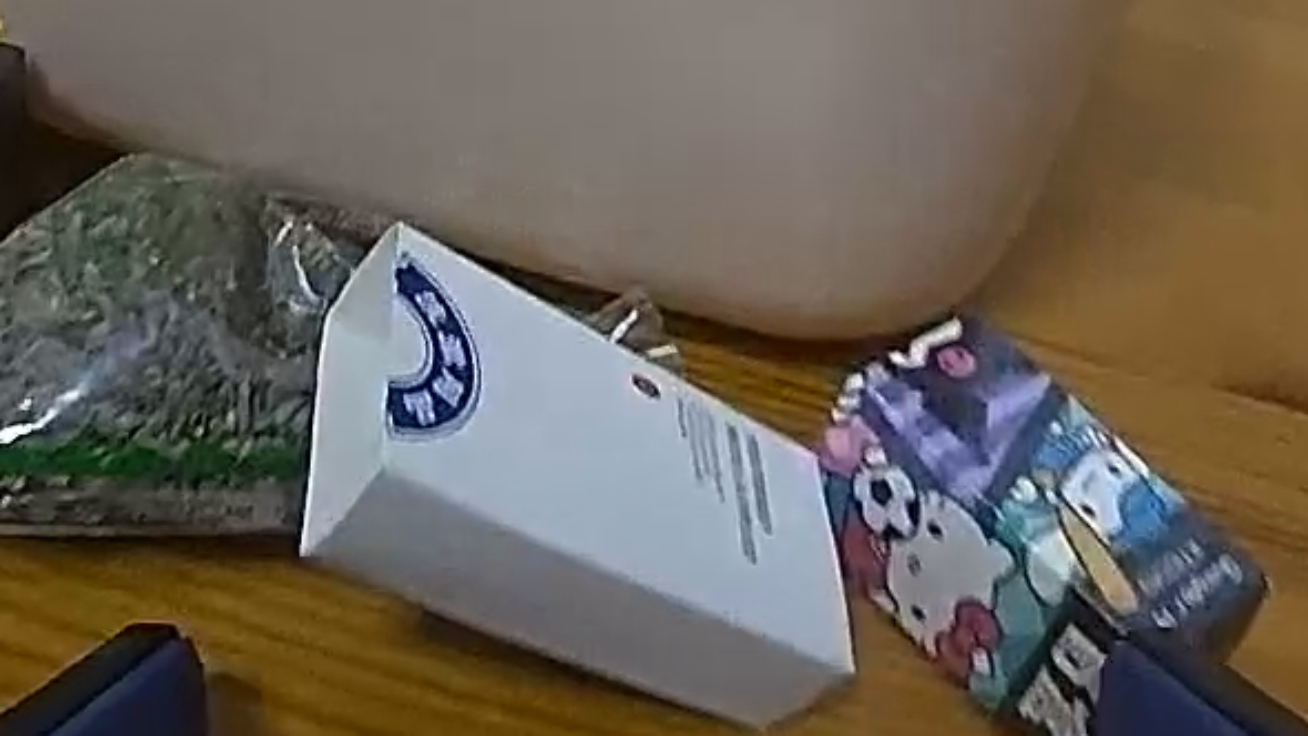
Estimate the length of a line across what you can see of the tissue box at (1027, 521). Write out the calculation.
True span: about 3.4 cm
Edges: (913, 640), (1114, 432)
Apparent span = sqrt((1114 - 913)^2 + (640 - 432)^2) = 289 px
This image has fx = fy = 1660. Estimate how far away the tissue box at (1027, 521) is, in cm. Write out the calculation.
Depth = focal length * true span / apparent span = 1660 * 3.4 / 289 = 19.5 cm
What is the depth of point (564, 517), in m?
0.158
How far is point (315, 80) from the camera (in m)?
0.199
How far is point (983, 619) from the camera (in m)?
0.185
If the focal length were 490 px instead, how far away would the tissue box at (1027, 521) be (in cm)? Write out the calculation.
Depth = focal length * true span / apparent span = 490 * 3.4 / 289 = 5.8 cm
